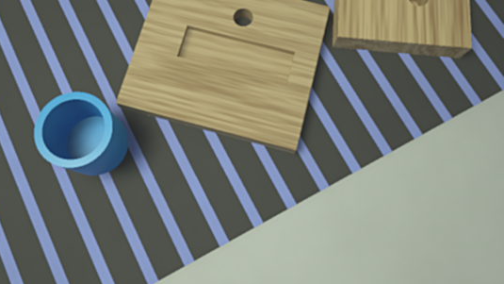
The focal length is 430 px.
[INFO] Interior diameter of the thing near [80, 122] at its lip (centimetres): 3.9
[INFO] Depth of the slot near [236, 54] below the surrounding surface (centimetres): 0.6
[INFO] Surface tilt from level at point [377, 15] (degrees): 0
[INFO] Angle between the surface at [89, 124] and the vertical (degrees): 89
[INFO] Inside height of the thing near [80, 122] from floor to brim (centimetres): 3.9
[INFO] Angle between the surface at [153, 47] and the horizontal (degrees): 0
